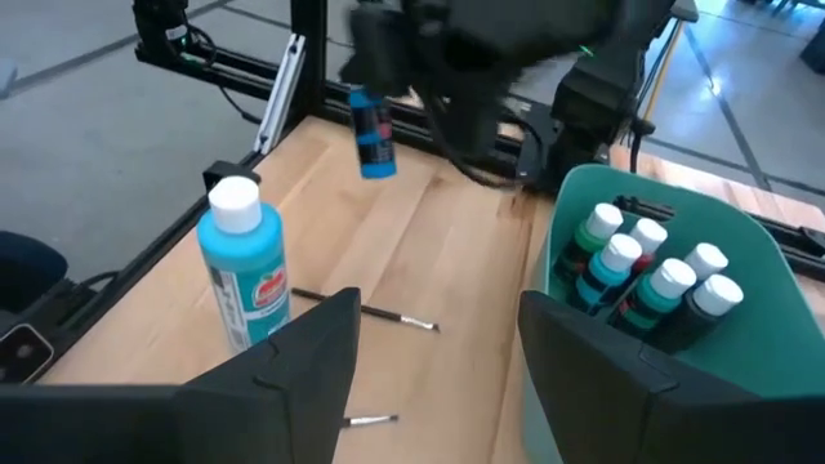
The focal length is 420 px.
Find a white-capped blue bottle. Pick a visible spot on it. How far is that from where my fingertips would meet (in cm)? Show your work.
Where the fingertips would meet: pixel (450, 306), depth ≈ 10.9 cm
White-capped blue bottle: pixel (239, 226), depth ≈ 24.1 cm
Ahead = object depth - fingertip depth = 24.1 - 10.9 = 13.2 cm
Right of the fingertips ≈ -10.9 cm
Down from the fingertips ≈ -2.4 cm
Total distance = √(ahead² + right² + down²) = √(13.2² + (-10.9)² + (-2.4)²) = 17.3 cm
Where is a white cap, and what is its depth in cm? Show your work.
Location: (236, 193)
Opposite edges: (231, 176), (238, 234)
Size in pixels = √((238 - 231)² + (234 - 176)²) = 58 px
Physical size ≈ 3.3 cm
Distance = focal length × physical size / size in pixels = 420 × 3.3 / 58 = 23.9 cm
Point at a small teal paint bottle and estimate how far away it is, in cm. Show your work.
Location: (606, 275)
Opposite edges: (590, 261), (617, 285)
Size in pixels = √((617 - 590)² + (285 - 261)²) = 36 px
Physical size ≈ 3.0 cm
Distance = focal length × physical size / size in pixels = 420 × 3.0 / 36 = 35.0 cm
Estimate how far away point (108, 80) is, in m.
1.971
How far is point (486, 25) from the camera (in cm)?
20.2
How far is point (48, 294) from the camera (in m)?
0.305
